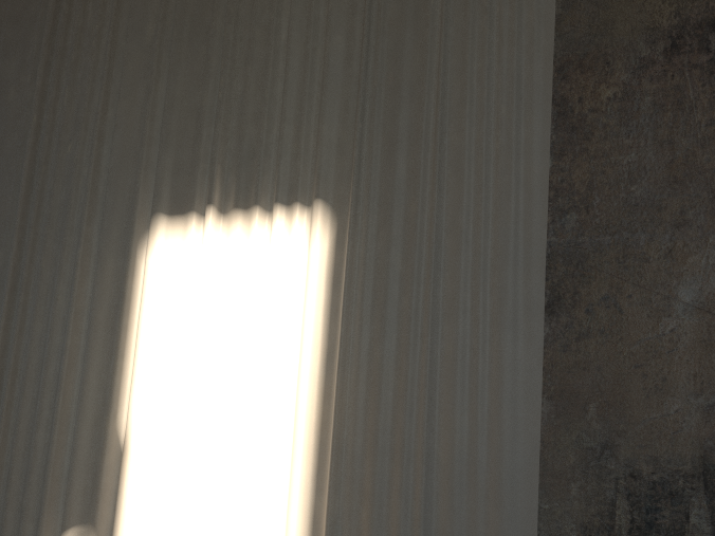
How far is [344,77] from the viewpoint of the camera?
8478mm

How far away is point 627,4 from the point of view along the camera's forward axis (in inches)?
312

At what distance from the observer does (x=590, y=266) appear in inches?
286

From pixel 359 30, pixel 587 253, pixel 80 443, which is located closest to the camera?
pixel 587 253

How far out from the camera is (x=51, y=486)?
26.3ft

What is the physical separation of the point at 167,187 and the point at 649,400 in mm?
4651

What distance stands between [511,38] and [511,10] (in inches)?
10.1

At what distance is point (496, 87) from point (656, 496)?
3.51 meters

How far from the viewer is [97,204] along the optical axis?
29.6ft

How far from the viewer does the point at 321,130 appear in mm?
8311

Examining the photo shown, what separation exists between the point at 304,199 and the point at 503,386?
8.11 feet

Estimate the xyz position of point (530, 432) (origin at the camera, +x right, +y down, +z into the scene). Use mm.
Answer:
(1280, 1213, 6806)

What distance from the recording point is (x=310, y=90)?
8.53m

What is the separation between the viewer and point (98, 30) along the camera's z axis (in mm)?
9672

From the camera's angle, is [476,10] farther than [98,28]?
No

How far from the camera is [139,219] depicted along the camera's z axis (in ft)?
28.6

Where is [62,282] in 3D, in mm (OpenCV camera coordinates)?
(-2774, 140, 8782)

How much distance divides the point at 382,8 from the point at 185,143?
211cm

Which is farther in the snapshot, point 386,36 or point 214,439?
point 386,36

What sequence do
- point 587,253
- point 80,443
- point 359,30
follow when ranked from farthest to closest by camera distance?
point 359,30
point 80,443
point 587,253

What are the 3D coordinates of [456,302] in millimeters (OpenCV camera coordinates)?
(770, 277, 7329)

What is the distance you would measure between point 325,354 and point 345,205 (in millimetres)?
1302

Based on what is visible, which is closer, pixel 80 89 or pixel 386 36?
pixel 386 36
